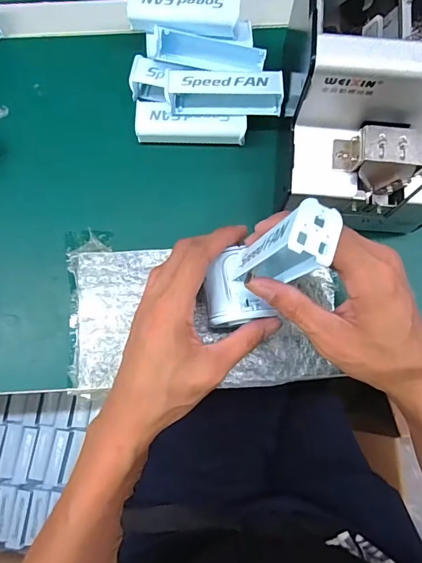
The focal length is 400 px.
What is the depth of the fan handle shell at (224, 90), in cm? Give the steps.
Edges: (164, 92), (284, 94)
True span ≈ 10.5 cm
Span in the image = sqrt((284 - 164)^2 + (94 - 92)^2) = 120 px
Distance from the camera = focal length * true span / span in the image = 400 * 10.5 / 120 = 35.0 cm
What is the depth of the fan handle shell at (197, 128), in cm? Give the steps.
Edges: (134, 122), (247, 124)
True span ≈ 10.4 cm
Span in the image = sqrt((247 - 134)^2 + (124 - 122)^2) = 113 px
Distance from the camera = focal length * true span / span in the image = 400 * 10.4 / 113 = 36.8 cm
